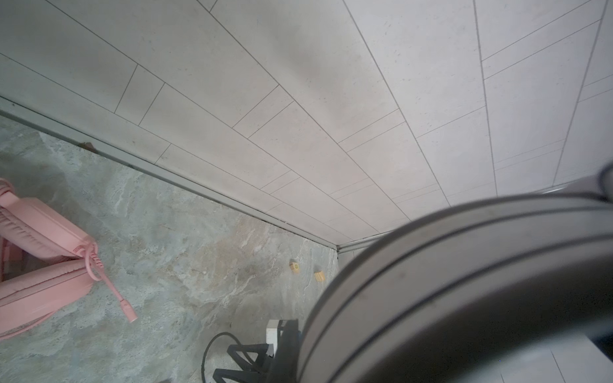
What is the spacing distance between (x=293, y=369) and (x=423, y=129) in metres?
0.49

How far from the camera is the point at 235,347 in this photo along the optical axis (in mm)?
425

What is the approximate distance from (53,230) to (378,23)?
0.47m

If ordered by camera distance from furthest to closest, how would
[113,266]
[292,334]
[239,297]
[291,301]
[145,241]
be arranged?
1. [291,301]
2. [239,297]
3. [145,241]
4. [113,266]
5. [292,334]

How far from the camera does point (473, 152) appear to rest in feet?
1.71

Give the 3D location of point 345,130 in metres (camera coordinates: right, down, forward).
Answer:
(0.076, -0.113, 0.452)

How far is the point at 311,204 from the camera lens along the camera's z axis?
713mm

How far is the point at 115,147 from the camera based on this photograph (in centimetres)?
44.1

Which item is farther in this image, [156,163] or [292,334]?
[156,163]

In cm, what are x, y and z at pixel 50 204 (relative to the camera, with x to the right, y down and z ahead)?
(-40.2, 1.8, 33.2)

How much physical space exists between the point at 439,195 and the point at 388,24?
1.727ft

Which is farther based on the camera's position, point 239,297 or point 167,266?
point 239,297

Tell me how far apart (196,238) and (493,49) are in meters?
0.61

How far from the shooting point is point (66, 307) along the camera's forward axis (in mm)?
305

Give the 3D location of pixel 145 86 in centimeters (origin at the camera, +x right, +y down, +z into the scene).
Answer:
(-25.9, -15.7, 35.5)

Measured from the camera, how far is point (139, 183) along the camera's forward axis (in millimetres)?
443

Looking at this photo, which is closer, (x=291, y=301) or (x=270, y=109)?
(x=270, y=109)

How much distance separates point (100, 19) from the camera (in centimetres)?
28.0

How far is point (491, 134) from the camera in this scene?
47.7 centimetres

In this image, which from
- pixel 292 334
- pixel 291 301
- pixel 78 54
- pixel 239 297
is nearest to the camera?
pixel 292 334

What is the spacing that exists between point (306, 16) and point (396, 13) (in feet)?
0.37

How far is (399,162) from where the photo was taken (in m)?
0.54

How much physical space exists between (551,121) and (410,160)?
9.74 inches
